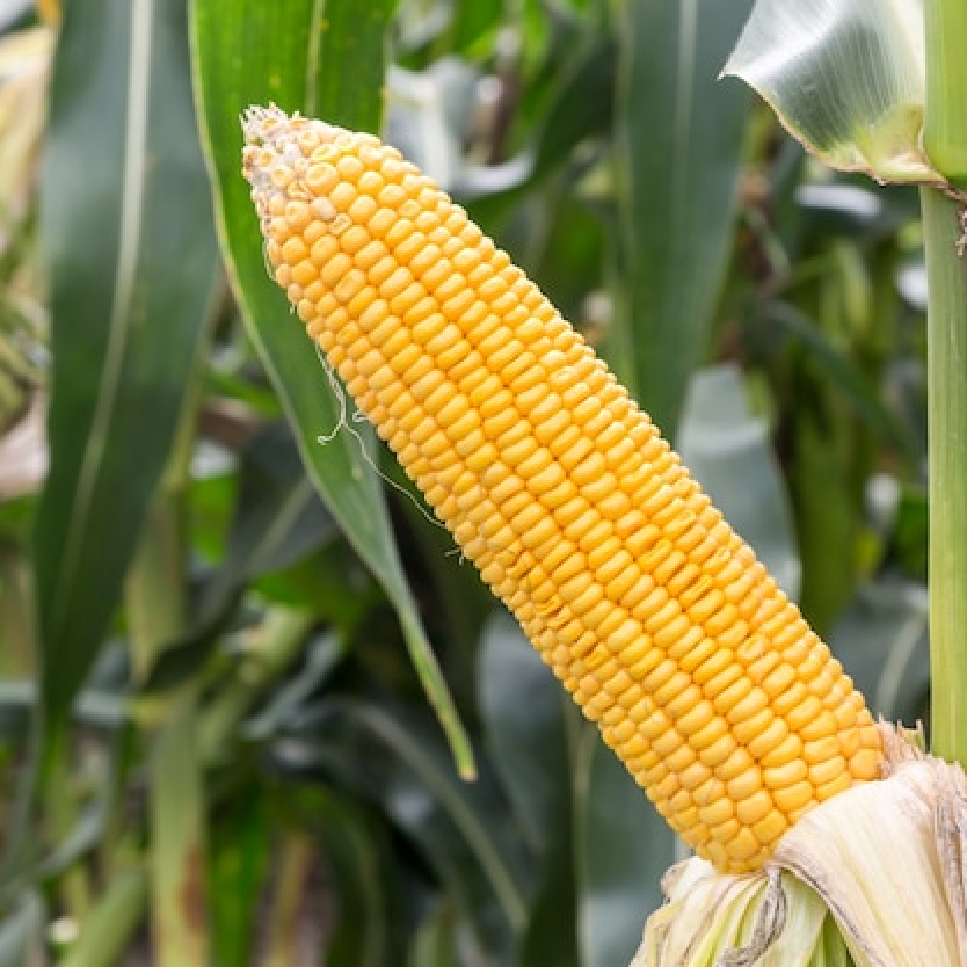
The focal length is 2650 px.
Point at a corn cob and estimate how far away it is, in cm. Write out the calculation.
Position in the image: (564, 492)
Endpoints: (258, 110), (808, 805)
Size in pixels = √((808 - 258)² + (805 - 110)²) = 886 px
Physical size ≈ 18.4 cm
Depth = focal length · physical size / size in pixels = 2650 · 18.4 / 886 = 55.0 cm
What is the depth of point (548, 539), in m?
0.55
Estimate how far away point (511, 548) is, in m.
0.55
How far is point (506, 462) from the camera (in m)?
0.55
